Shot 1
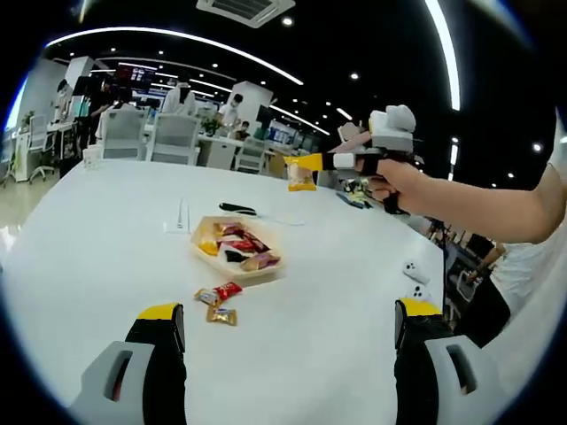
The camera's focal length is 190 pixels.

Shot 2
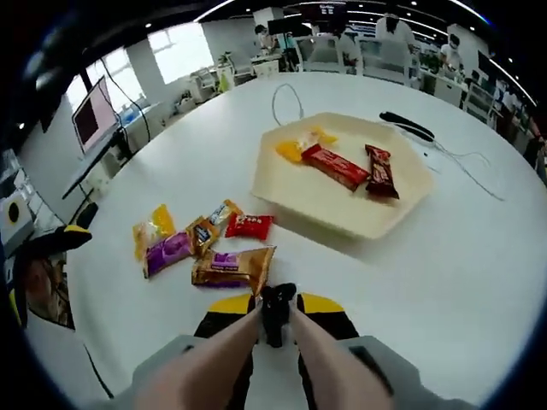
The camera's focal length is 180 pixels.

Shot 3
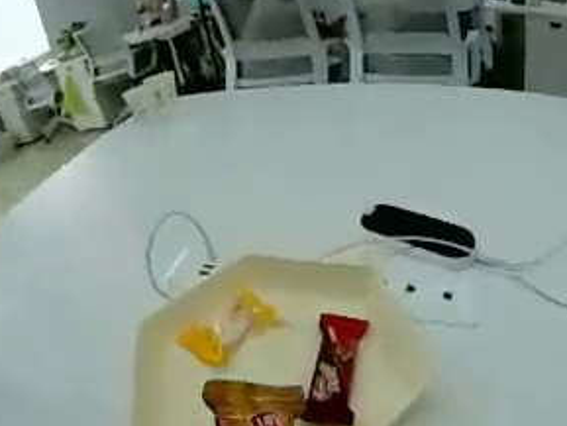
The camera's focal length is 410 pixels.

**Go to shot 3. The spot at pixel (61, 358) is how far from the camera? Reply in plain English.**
Maybe 332 mm.

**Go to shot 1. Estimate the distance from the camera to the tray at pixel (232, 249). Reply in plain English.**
Close to 370 mm.

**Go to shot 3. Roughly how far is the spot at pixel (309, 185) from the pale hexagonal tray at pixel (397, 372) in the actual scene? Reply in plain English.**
Best guess: 294 mm.

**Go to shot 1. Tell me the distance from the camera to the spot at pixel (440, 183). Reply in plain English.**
About 192 mm.

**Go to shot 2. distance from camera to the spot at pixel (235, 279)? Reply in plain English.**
Maybe 137 mm.

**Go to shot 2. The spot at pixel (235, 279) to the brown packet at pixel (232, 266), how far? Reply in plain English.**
Roughly 12 mm in a straight line.

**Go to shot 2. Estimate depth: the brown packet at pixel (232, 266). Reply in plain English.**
Somewhere near 135 mm.

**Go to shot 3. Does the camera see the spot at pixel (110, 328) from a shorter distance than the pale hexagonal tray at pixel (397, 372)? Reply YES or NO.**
NO.

